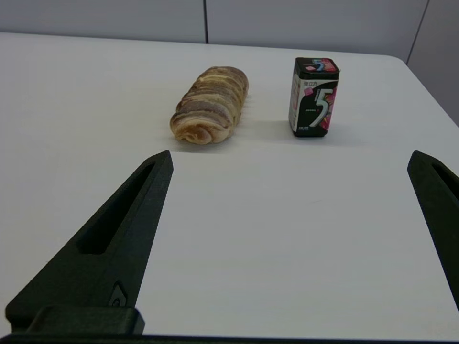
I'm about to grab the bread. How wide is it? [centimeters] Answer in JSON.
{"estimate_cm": 6.4}
